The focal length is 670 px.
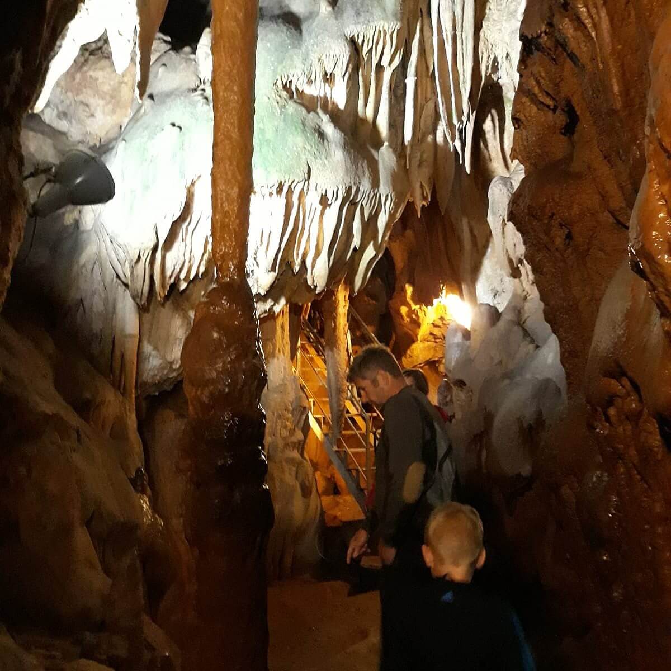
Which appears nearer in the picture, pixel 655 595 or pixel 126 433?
pixel 655 595

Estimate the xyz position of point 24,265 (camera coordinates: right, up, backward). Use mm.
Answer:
(-1755, 393, -3801)

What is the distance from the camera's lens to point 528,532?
3.20m

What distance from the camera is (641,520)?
1.73 m

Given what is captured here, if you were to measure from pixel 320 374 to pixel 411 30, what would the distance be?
4880mm

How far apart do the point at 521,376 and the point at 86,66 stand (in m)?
3.23

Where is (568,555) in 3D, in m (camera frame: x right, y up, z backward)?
(0.83, -0.79, -2.40)

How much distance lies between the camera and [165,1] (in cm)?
323

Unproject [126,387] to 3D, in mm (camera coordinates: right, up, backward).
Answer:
(-1265, -313, -4074)

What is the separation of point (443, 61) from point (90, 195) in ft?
7.68

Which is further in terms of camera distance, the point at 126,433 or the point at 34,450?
the point at 126,433

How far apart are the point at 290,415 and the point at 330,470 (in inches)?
104

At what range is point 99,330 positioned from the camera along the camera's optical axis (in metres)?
3.97

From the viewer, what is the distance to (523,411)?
3.75 metres

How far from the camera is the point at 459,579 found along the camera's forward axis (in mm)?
1419

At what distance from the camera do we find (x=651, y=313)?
1603 millimetres

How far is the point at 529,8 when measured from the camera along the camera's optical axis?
2508mm

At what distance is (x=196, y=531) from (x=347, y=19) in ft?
10.5

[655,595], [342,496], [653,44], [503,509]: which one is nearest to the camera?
[653,44]

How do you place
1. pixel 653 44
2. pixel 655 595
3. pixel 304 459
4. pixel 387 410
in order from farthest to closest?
pixel 304 459 > pixel 387 410 > pixel 655 595 > pixel 653 44

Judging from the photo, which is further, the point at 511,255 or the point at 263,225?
the point at 511,255

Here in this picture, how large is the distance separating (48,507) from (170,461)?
2085 millimetres

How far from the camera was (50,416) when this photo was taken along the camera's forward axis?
2641mm
